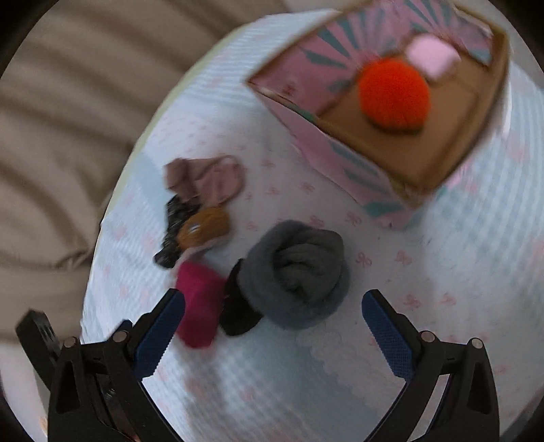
I need to know which of the grey rolled sock @ (293, 272) and the black sock @ (237, 312) is farther from the camera. Answer: The black sock, by depth.
Along the viewing direction, how far away is the surface at (329, 98)? Answer: Roughly 179 mm.
Camera-wise, the surface at (328, 107) or the orange pompom @ (394, 93), which is closer? Answer: That's the orange pompom @ (394, 93).
Distance of the black sock @ (237, 312) relative to the grey rolled sock @ (293, 272)? Answer: Around 83 mm.
Is the surface at (264, 258) less than 200 mm away from where the picture was taken? Answer yes or no. Answer: yes
How far off is the surface at (333, 116) from whoever took this picture? Answer: Around 184 mm.
